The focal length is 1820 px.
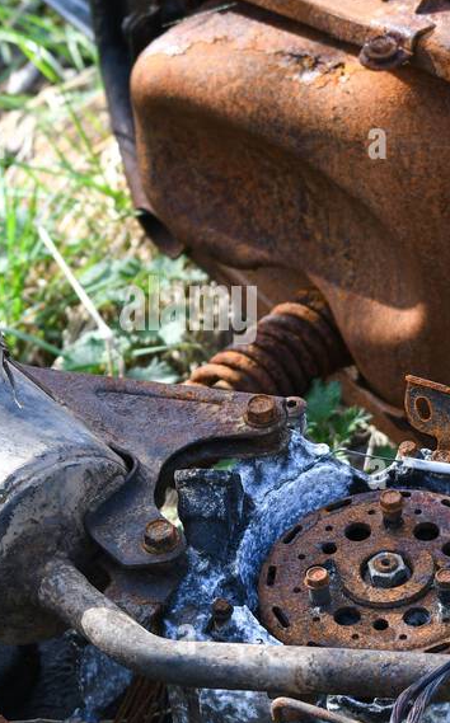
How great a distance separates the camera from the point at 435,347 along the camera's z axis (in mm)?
3014

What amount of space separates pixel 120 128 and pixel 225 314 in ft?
1.39

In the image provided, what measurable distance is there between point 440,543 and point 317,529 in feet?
0.61

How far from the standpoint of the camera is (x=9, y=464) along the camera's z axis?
243cm

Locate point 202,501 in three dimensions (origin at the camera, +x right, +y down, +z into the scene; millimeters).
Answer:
(-33, 205, 2669)

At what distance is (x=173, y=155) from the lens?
3.34 metres

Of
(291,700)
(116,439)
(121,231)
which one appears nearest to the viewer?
(291,700)

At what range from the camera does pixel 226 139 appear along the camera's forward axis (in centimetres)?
321

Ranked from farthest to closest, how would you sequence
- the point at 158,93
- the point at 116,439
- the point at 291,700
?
the point at 158,93
the point at 116,439
the point at 291,700

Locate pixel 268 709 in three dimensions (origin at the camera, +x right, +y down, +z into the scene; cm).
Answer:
(6, 46, 239)

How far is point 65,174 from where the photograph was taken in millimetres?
4163

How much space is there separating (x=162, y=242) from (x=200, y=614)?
48.6 inches

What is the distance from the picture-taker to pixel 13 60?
4767mm

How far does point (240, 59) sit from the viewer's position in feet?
10.2

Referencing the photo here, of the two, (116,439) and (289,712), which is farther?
(116,439)

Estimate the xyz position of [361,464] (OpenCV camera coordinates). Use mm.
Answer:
(251, 189, 3355)

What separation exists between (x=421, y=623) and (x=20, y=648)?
820 mm

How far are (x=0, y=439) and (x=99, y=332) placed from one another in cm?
134

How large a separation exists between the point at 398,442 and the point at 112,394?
0.72 m

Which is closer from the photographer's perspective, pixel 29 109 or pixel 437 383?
pixel 437 383

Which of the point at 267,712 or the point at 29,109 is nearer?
the point at 267,712

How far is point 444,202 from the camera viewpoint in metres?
2.90

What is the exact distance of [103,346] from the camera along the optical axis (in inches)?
148
